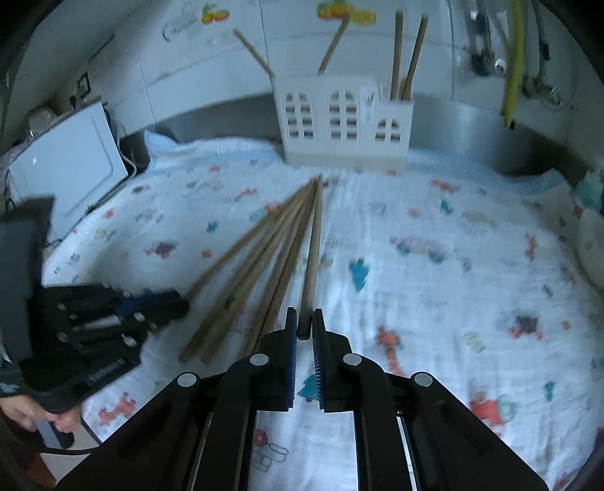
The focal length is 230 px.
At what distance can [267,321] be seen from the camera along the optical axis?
0.16m

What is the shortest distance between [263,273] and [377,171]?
0.23 m

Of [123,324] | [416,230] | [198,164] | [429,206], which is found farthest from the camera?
[198,164]

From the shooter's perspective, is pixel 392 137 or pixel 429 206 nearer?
pixel 429 206

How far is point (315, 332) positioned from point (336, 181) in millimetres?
235

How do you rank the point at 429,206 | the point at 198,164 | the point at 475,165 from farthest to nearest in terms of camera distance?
the point at 198,164
the point at 475,165
the point at 429,206

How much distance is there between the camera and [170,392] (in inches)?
2.24

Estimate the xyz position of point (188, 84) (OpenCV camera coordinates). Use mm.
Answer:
(-242, -371, 354)

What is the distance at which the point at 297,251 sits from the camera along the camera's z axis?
0.669 ft

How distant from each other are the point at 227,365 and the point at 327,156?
292 millimetres

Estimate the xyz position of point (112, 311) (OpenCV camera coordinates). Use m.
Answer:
(-0.148, 0.043, 0.135)

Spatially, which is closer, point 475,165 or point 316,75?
point 316,75

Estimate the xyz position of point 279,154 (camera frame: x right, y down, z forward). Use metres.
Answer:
(-0.037, -0.177, 0.375)

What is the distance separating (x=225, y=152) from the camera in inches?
15.85

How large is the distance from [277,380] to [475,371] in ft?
0.45

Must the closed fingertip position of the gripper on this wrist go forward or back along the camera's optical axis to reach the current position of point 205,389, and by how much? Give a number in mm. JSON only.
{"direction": "back", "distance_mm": 64}

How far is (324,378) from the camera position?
7.3 cm

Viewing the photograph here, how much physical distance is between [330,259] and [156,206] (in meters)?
0.30

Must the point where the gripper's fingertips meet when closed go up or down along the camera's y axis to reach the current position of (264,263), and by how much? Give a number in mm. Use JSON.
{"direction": "up", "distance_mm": 30}

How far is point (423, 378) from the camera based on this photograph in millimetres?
63

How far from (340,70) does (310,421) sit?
45.9 cm

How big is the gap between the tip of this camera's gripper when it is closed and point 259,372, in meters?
0.06

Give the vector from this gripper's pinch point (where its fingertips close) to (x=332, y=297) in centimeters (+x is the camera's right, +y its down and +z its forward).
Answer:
(2.2, -0.7, 4.1)

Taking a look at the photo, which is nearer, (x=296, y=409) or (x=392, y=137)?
(x=296, y=409)

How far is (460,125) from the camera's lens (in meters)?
0.28

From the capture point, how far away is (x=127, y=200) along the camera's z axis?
1.195ft

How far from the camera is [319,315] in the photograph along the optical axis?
11.4cm
